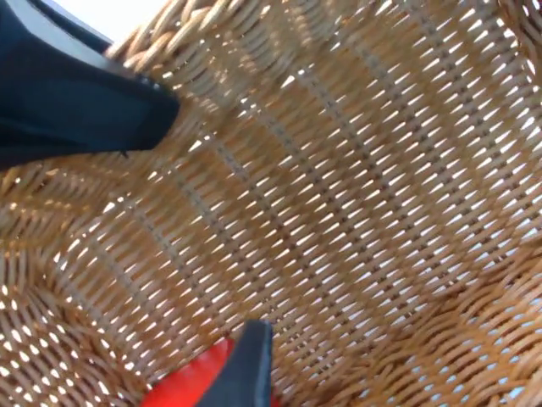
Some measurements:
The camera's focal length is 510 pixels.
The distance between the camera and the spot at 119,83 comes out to 168 mm.
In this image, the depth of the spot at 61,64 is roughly 149 mm.
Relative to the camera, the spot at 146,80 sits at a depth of 178 mm.
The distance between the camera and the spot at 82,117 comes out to 170 mm.
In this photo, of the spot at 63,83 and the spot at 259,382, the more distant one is the spot at 63,83.
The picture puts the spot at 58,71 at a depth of 151 mm.
